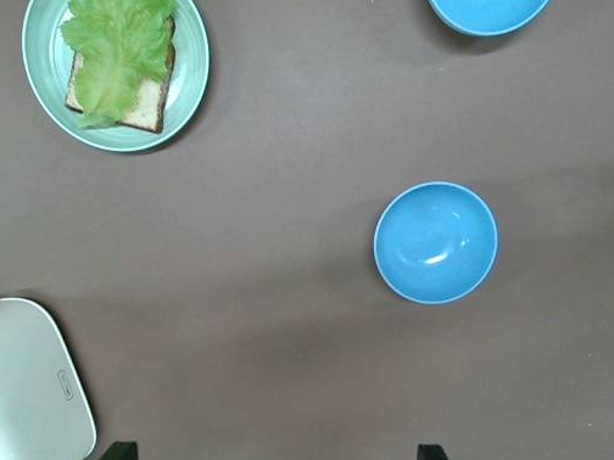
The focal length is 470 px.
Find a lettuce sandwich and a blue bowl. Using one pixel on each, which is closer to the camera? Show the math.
Lettuce sandwich: pixel (115, 60), depth ≈ 49.0 cm
Blue bowl: pixel (436, 242), depth ≈ 55.0 cm
Depths: 49.0 < 55.0
Closer to the camera: lettuce sandwich
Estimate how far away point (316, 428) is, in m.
0.62
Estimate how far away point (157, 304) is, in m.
0.58
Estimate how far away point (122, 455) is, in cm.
13.8
